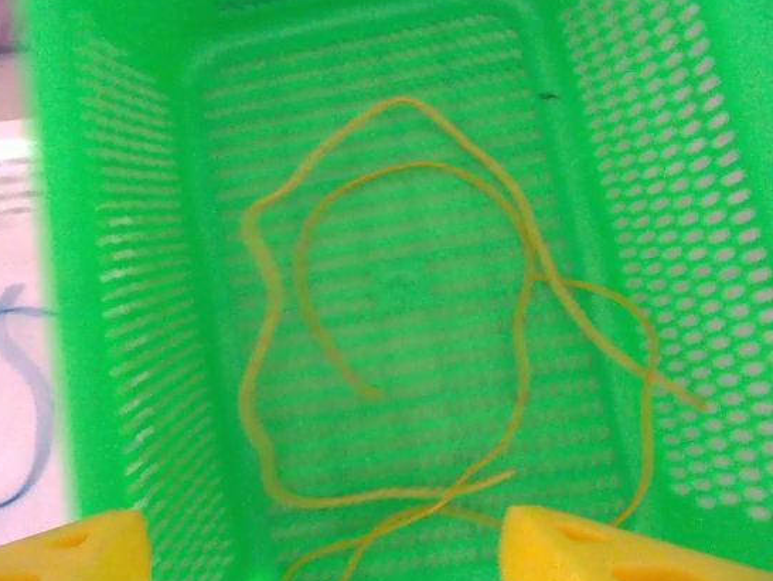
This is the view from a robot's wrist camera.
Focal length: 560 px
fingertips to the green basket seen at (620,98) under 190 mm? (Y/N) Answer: N
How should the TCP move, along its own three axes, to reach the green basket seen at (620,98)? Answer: right: 136 mm, up: 55 mm, forward: 202 mm
